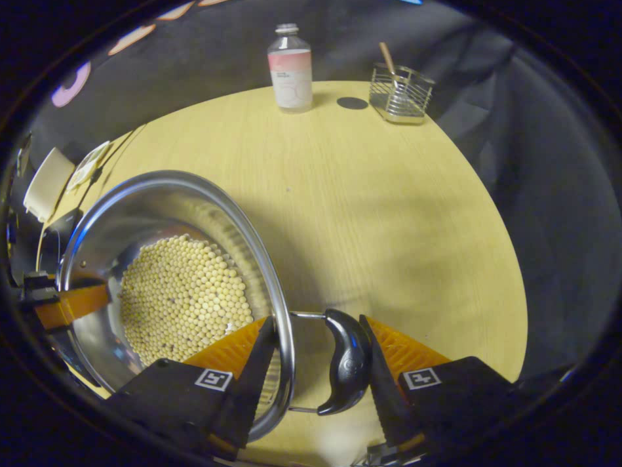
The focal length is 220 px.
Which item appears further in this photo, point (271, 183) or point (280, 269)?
point (271, 183)

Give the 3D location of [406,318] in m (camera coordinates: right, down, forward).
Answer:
(0.088, 0.088, 0.165)

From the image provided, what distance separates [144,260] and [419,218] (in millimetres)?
326

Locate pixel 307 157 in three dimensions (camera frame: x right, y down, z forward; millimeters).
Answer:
(-5, -111, 254)

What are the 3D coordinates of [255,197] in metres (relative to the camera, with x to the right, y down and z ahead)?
(-0.063, -0.045, 0.228)

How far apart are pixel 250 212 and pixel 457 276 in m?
0.236

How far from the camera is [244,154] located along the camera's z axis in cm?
26.2

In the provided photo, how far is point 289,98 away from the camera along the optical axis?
273 millimetres

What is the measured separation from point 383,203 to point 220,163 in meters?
0.219

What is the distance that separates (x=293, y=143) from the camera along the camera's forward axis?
0.268m

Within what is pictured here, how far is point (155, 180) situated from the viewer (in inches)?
5.82

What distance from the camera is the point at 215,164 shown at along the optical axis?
25.6cm

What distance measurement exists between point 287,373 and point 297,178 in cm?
21.8

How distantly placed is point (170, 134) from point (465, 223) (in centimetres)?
53.0

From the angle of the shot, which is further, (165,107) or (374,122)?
(165,107)

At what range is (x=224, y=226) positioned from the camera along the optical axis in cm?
16.5

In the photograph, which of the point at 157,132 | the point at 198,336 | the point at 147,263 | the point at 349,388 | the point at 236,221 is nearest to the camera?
the point at 349,388

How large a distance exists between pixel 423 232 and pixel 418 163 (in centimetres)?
12.0

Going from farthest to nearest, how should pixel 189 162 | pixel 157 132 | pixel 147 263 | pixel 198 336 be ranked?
pixel 157 132, pixel 189 162, pixel 147 263, pixel 198 336

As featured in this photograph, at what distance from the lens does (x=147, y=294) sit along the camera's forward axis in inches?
7.05

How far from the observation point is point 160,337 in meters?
0.156

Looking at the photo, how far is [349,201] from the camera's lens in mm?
222

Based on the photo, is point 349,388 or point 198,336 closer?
point 349,388
